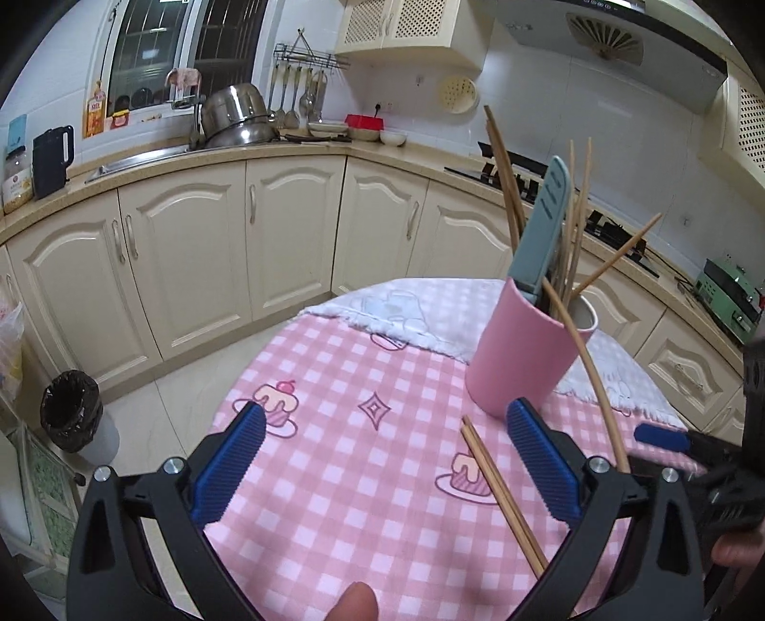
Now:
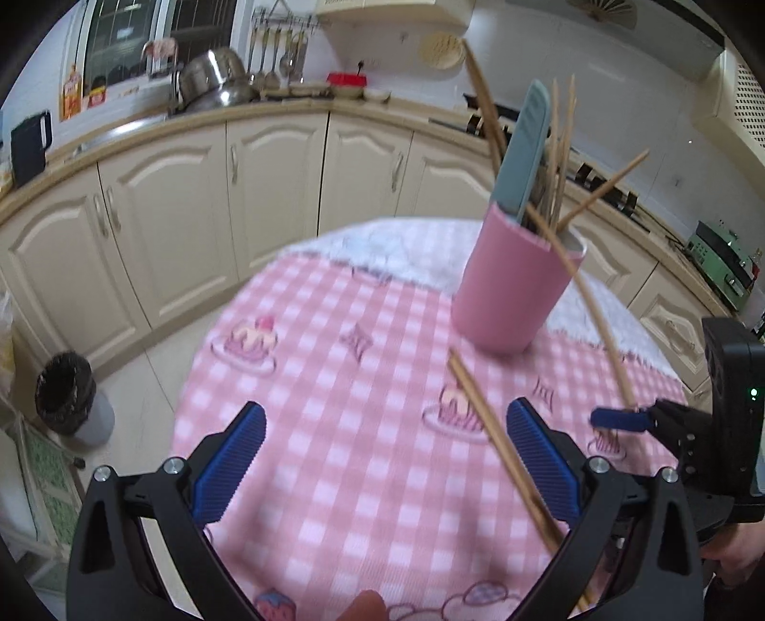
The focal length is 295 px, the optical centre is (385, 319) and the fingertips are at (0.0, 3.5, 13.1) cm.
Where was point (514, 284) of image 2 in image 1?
[527, 359]
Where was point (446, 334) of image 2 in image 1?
[460, 401]
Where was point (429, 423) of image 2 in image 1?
[441, 488]
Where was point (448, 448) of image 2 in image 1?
[458, 511]
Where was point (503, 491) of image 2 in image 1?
[508, 549]
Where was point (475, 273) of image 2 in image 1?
[489, 344]
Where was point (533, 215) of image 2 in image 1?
[548, 288]
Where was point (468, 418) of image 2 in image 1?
[478, 482]
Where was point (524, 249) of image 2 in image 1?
[538, 324]
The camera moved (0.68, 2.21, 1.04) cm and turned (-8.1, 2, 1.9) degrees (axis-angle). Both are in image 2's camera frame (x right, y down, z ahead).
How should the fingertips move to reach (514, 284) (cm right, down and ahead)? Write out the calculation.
In image 1: (527, 359)
Lens distortion: too large to triangulate
Estimated depth ≈ 19.0 cm
Right of the camera ≈ 9.0 cm
Down from the camera ≈ -2.4 cm
From the fingertips = (right, down, depth) - fingertips = (9.0, -2.4, 19.0) - (0.0, 3.5, 13.1) = (9.0, -5.9, 5.9) cm
Between the fingers? no
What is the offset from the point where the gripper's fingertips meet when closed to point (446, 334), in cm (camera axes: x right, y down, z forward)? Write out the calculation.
In image 1: (460, 401)
Lens distortion: too large to triangulate
Estimated depth ≈ 24.5 cm
Right of the camera = (x - centre x) × depth / focal length = (446 - 385) × 24.5 / 295 = 5.1 cm
Down from the camera = (y - centre y) × depth / focal length = (334 - 319) × 24.5 / 295 = 1.2 cm
From the fingertips = (right, down, depth) - fingertips = (5.1, 1.2, 24.5) - (0.0, 3.5, 13.1) = (5.1, -2.3, 11.4) cm
Between the fingers? no
